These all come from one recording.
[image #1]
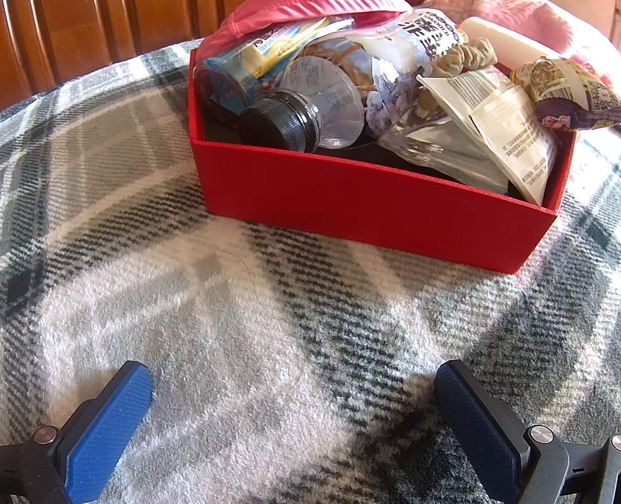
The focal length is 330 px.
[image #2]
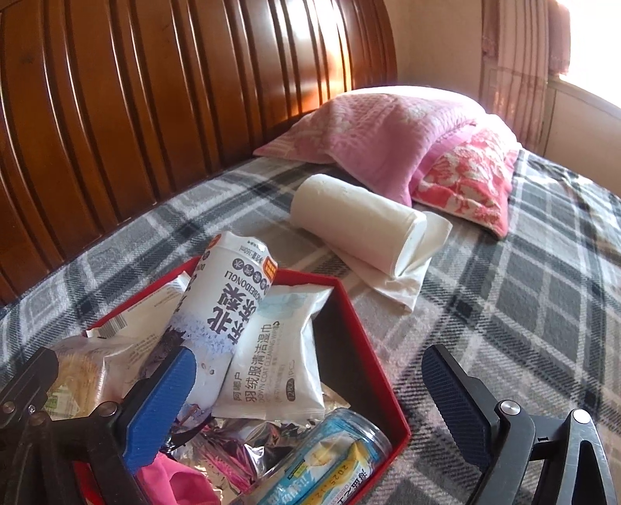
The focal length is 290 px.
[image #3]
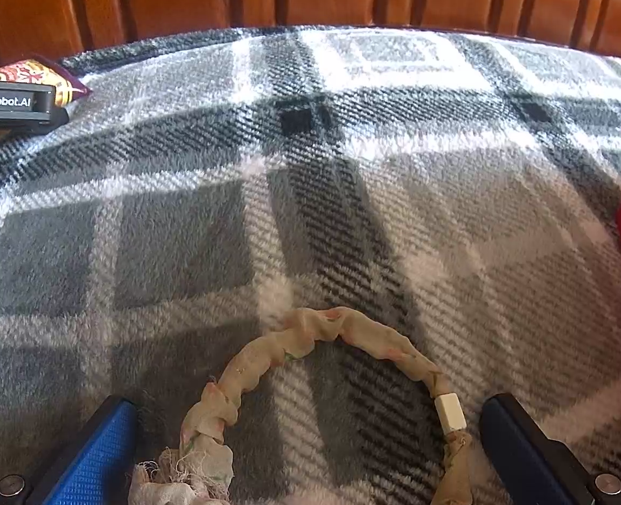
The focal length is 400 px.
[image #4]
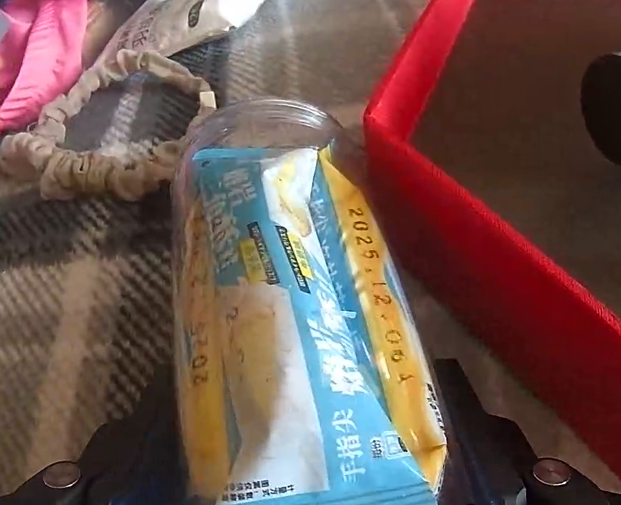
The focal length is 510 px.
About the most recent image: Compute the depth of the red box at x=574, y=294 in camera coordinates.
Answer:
Approx. 7.9 centimeters
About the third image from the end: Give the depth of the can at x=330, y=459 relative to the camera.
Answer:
Approx. 12.4 centimeters
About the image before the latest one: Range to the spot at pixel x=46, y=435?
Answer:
Approx. 8.1 centimeters
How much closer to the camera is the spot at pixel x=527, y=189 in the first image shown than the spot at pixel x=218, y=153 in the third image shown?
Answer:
3.8 centimeters
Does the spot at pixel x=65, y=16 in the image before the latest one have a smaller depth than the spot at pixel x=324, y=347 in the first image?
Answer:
No
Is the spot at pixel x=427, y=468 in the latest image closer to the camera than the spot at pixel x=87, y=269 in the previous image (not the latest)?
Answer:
Yes
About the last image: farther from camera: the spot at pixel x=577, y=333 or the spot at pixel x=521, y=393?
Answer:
The spot at pixel x=521, y=393
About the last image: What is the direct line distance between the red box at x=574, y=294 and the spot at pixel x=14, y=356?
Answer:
Approx. 13.1 centimeters
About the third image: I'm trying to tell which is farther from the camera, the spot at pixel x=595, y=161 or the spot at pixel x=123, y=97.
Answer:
The spot at pixel x=123, y=97
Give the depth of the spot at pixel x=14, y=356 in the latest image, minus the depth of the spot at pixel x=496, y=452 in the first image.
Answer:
6.8 centimeters
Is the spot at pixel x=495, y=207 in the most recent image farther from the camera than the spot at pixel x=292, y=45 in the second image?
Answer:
No
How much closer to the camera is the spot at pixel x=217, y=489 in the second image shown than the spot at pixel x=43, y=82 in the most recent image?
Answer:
4.7 centimeters
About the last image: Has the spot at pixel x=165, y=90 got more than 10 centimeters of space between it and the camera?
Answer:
Yes
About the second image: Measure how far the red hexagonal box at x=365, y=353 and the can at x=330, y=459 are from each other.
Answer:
Approx. 9.4 centimeters
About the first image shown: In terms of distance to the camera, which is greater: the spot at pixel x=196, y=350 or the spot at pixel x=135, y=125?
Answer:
The spot at pixel x=135, y=125
